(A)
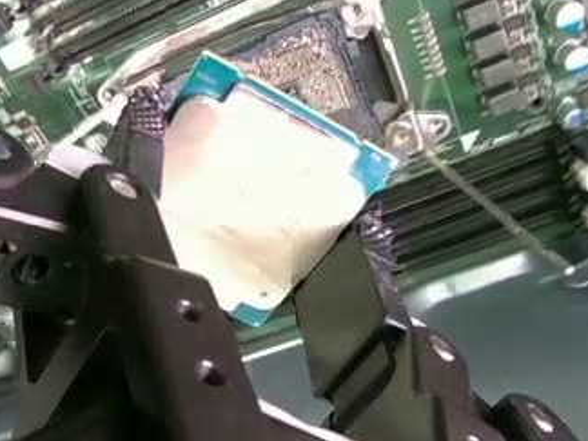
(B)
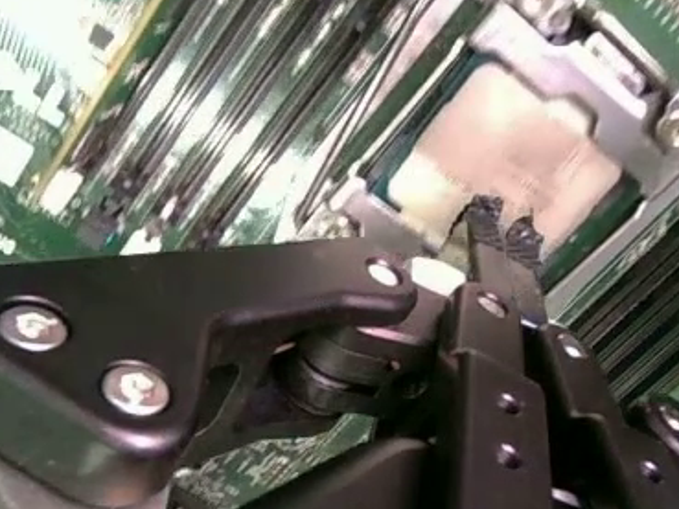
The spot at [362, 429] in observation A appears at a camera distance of 4.5 in.
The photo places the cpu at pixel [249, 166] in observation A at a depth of 5.6 in.
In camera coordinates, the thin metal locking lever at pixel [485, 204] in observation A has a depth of 10.6 in.
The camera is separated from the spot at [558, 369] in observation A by 9.5 in.
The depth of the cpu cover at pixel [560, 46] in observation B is 6.1 in.
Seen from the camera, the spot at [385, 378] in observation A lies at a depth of 4.7 in.
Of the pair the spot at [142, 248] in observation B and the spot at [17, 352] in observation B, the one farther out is the spot at [142, 248] in observation B.
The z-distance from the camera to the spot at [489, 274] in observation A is 11.2 in.
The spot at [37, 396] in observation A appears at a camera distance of 3.7 in.
